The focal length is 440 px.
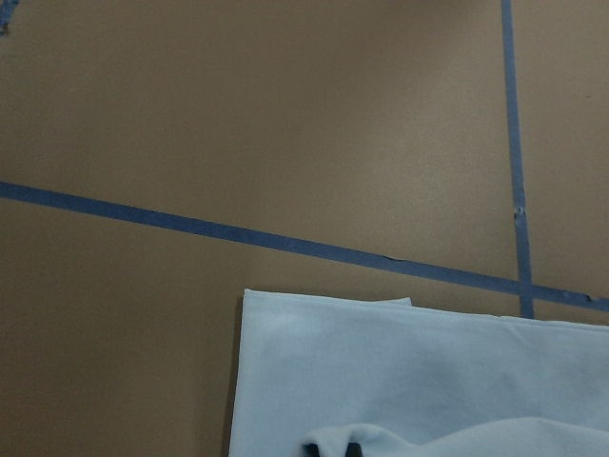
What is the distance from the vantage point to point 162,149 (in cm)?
30.2

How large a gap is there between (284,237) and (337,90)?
129 millimetres

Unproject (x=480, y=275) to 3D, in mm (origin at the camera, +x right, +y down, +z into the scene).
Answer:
(120, 31, 304)

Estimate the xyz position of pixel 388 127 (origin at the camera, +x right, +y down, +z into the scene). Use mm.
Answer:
(64, -79, 337)

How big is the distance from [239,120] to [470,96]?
0.624 ft

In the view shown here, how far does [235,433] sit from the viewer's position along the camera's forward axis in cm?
24.5

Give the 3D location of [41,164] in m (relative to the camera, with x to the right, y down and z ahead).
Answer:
(-0.170, -0.043, 0.284)

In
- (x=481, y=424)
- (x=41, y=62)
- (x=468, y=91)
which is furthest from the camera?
(x=468, y=91)

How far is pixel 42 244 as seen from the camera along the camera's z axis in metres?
0.267

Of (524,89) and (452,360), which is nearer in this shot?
(452,360)

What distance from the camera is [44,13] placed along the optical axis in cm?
32.5

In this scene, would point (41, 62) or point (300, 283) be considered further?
point (41, 62)

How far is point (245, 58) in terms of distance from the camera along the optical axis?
339 mm

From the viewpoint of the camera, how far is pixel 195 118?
314mm

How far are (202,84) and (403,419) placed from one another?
0.264 meters

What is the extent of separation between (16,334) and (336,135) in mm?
239

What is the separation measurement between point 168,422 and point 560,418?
0.238 meters

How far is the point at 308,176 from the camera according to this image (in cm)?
31.0

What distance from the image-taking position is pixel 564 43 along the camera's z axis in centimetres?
40.3

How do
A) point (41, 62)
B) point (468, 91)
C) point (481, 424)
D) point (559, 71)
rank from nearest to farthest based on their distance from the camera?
1. point (481, 424)
2. point (41, 62)
3. point (468, 91)
4. point (559, 71)

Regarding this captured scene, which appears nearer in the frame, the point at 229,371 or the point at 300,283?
the point at 229,371

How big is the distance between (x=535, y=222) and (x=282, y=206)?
7.41 inches

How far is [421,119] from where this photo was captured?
0.345 m
